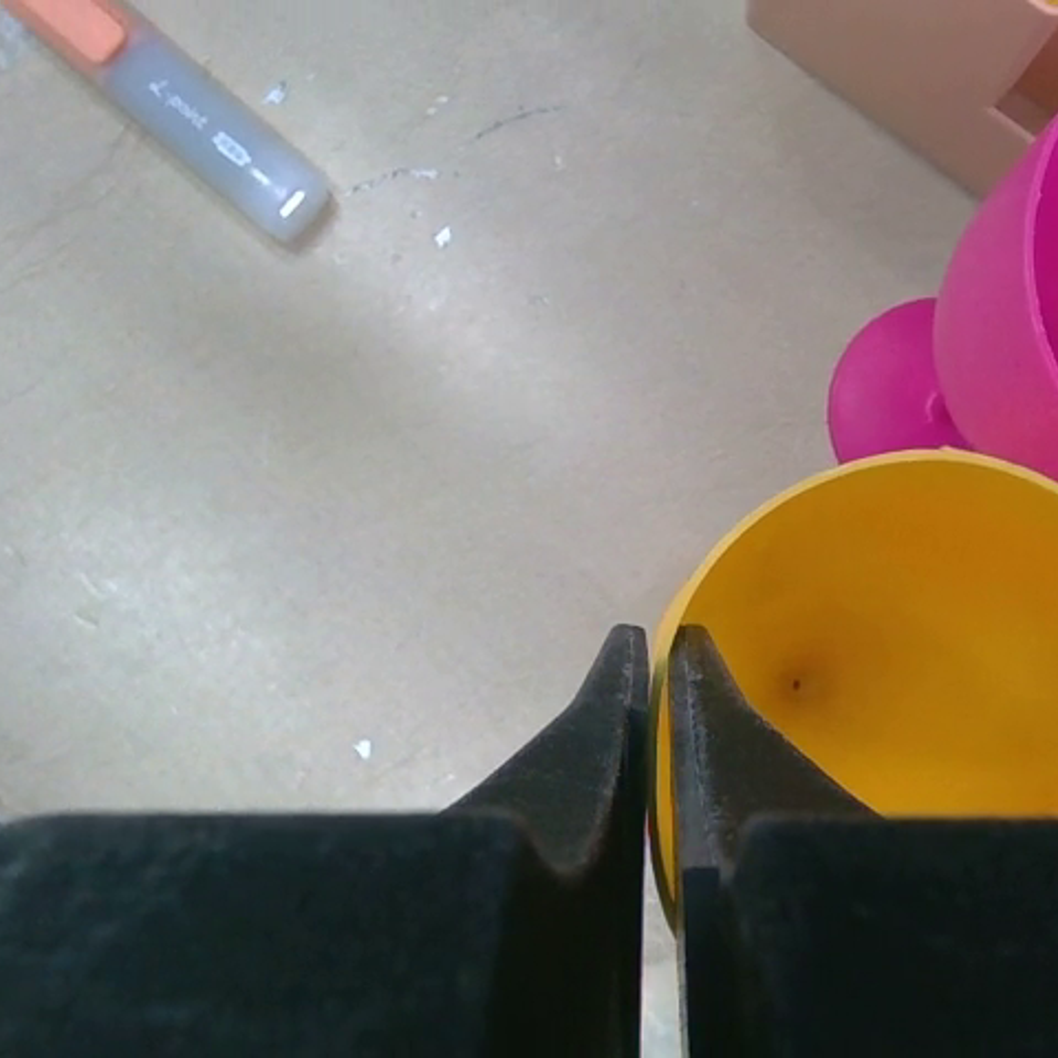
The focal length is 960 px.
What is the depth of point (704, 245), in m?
0.31
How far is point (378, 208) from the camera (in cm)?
30.6
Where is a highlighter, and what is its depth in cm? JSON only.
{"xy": [188, 111], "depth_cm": 29.1}
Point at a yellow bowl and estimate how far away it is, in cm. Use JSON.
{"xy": [942, 616], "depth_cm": 16.7}
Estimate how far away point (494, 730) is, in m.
0.30
